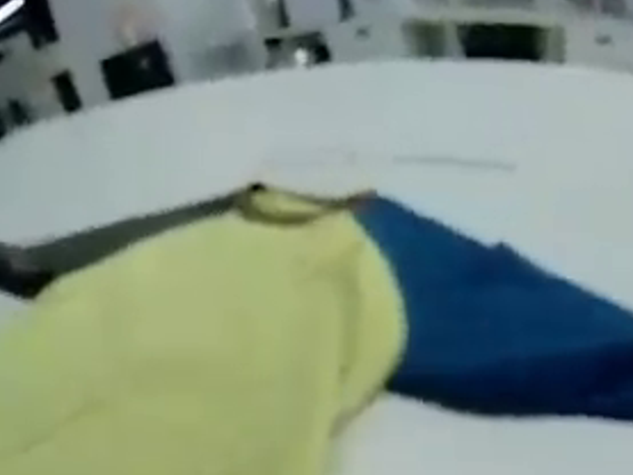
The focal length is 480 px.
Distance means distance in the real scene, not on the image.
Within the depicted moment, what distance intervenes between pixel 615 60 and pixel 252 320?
7.435ft

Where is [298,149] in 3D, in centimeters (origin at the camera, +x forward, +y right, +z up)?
(56.5, -2.1, 10.5)

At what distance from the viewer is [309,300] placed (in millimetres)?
299

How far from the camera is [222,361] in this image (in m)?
0.267

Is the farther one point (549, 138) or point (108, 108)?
point (108, 108)

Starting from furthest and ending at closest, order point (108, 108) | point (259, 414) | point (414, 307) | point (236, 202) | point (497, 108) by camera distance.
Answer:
point (108, 108) → point (497, 108) → point (236, 202) → point (414, 307) → point (259, 414)

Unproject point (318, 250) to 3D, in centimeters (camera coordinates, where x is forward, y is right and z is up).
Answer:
(34.4, 0.2, -0.9)

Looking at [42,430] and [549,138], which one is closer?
[42,430]

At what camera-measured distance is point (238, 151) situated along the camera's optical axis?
0.602 metres

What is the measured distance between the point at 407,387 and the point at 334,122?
1.552 ft

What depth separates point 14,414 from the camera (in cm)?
26.0

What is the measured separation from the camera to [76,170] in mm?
731

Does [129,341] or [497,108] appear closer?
[129,341]

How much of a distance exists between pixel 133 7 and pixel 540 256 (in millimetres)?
3011

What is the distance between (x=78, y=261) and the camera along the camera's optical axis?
420mm

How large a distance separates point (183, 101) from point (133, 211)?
58.8 centimetres

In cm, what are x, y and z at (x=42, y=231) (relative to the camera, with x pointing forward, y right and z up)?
(53.1, -33.9, 1.9)

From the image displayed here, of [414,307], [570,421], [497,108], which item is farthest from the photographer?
[497,108]

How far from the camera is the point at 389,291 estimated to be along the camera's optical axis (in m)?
0.284

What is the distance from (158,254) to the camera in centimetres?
39.2

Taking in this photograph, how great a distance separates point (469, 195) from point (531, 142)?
0.156m

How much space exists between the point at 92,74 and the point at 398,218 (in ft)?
10.631

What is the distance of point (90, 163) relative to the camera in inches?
29.53
